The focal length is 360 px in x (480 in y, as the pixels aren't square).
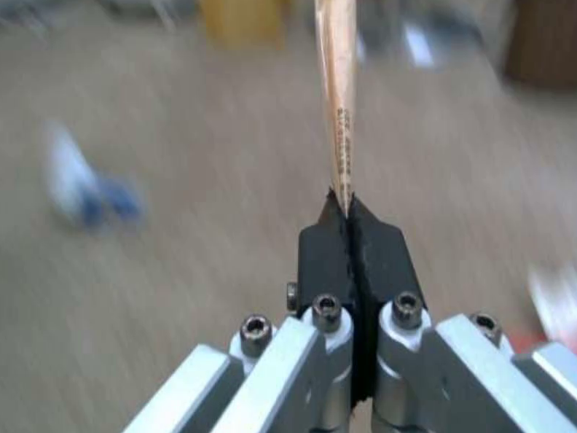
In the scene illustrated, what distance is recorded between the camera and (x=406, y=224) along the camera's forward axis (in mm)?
544

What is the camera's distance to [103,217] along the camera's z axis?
0.581 metres

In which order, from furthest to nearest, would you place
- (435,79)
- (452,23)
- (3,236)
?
(452,23) → (435,79) → (3,236)

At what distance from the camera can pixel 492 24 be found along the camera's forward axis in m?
1.261

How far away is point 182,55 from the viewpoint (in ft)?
3.677

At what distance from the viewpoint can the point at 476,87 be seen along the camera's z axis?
2.902ft

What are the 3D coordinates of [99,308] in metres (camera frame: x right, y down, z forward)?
(-0.248, 0.091, 0.478)

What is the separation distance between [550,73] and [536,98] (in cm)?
7.8

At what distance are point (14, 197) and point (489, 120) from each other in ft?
3.117

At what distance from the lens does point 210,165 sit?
69.4cm

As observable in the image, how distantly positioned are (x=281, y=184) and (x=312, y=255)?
20.92 inches

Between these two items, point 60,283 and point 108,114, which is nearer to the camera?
point 60,283

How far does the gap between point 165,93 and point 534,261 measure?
857mm

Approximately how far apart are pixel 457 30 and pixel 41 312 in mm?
1309

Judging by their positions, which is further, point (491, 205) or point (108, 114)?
point (108, 114)

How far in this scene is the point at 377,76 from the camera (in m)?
0.954

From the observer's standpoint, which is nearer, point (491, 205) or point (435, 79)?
point (491, 205)

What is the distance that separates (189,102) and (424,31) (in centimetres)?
83.7

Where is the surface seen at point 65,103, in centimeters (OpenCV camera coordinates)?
(-55.4, -21.1, 91.1)

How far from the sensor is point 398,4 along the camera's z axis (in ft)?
3.771

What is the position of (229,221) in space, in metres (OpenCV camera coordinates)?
(-0.096, 0.006, 0.580)

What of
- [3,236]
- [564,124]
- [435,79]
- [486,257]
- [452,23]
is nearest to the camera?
[486,257]

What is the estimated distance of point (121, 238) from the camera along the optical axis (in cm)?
56.9
